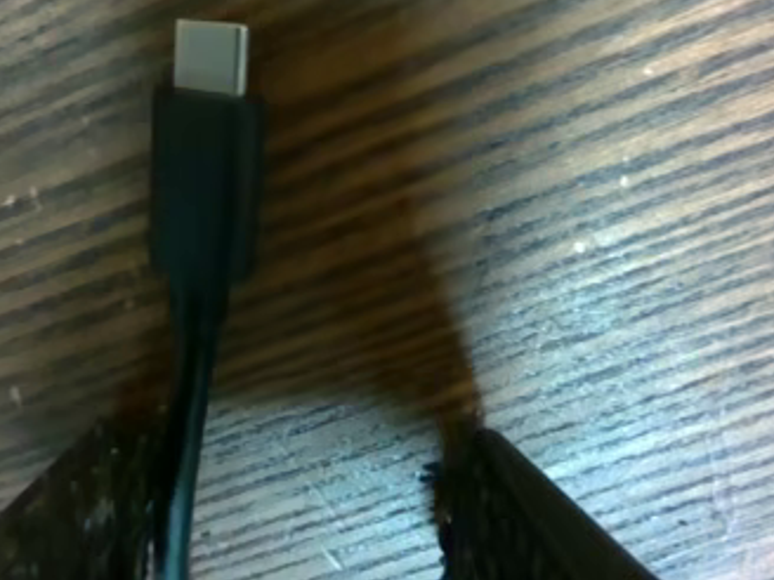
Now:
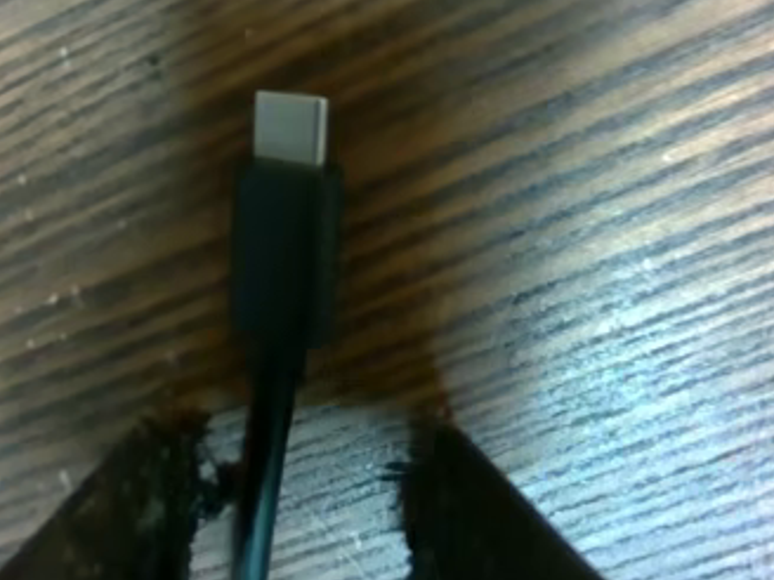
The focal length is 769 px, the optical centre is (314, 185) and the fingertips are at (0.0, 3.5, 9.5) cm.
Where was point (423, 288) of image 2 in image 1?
[398, 199]
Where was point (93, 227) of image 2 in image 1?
[55, 123]
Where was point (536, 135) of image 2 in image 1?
[520, 41]
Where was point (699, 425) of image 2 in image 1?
[669, 352]
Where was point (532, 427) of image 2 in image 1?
[501, 351]
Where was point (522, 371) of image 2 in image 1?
[494, 291]
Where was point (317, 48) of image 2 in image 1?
out of view
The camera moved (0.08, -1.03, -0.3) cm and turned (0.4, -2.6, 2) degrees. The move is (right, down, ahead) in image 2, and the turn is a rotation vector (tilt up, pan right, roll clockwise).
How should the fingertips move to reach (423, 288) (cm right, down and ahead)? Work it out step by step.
In image 1: (398, 199)
Lens distortion: small
Corrected for the turn = (398, 199) rotated by (-0.4, 2.6, -2) degrees = (434, 201)
Disparity in y = 201 − 288 = -87 px
Pixels from centre = 201 − 185 = 16 px
Depth = (focal length × move down − pixels from centre × move ahead) / disparity = (769 × (-1.03) − 16 × (-0.3)) / (-87) = (-792.07 − (-4.8)) / (-87) = -787.27 / (-87) = 9.0 cm
Right of the camera = (x − centre x) × depth / focal length = (423 − 314) × 9.0 / 769 = 1.3 cm
Down from the camera = (y − centre y) × depth / focal length = (288 − 185) × 9.0 / 769 = 1.2 cm
From the fingertips = (right, down, depth) − fingertips = (1.3, 1.2, 9.0) − (0.0, 3.5, 9.5) = (1.3, -2.3, -0.5) cm
Would the fingertips close on that exact spot? no
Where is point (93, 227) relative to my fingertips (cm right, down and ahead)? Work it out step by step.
In image 1: (55, 123)
Lens distortion: small
Corrected for the turn = (55, 123) rotated by (-0.4, 2.6, -2) degrees = (92, 138)
Disparity in y = 138 − 227 = -89 px
Pixels from centre = 138 − 185 = -47 px
Depth = (focal length × move down − pixels from centre × move ahead) / disparity = (769 × (-1.03) − (-47) × (-0.3)) / (-89) = (-792.07 − 14.1) / (-89) = -806.17 / (-89) = 9.1 cm
Right of the camera = (x − centre x) × depth / focal length = (93 − 314) × 9.1 / 769 = -2.6 cm
Down from the camera = (y − centre y) × depth / focal length = (227 − 185) × 9.1 / 769 = 0.5 cm
From the fingertips = (right, down, depth) − fingertips = (-2.6, 0.5, 9.1) − (0.0, 3.5, 9.5) = (-2.6, -3.0, -0.4) cm
Would the fingertips close on that exact spot? no
